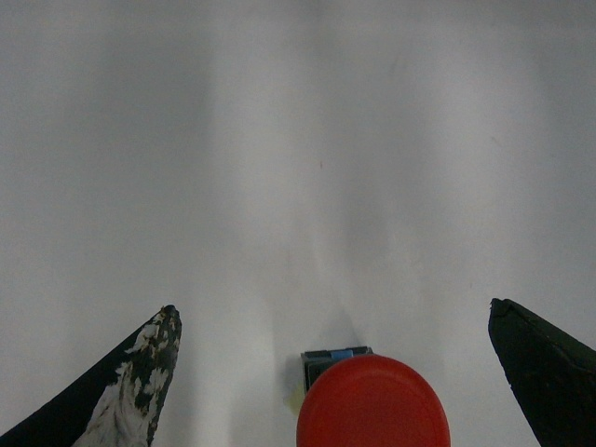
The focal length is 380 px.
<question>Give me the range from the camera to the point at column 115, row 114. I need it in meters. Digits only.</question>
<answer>0.178</answer>
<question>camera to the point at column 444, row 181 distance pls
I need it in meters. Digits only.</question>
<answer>0.184</answer>
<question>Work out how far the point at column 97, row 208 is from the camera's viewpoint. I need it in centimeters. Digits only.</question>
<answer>16.8</answer>
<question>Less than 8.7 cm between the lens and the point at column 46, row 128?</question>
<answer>No</answer>
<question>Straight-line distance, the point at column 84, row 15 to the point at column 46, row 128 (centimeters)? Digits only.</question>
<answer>6.3</answer>
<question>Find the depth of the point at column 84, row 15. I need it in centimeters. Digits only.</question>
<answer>18.8</answer>
